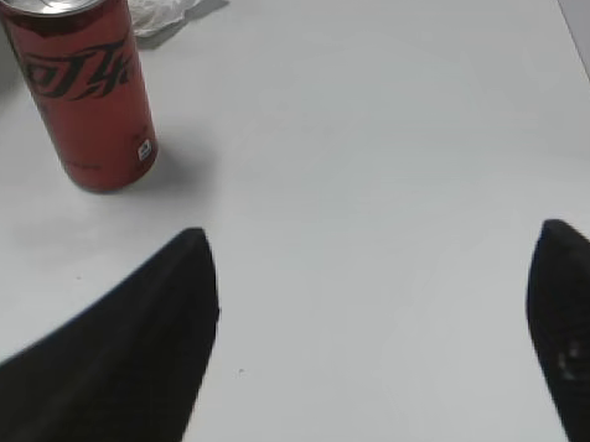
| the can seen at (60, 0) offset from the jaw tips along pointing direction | 17.9 centimetres |
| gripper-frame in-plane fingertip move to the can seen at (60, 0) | left 13.7 centimetres, up 2.0 centimetres |
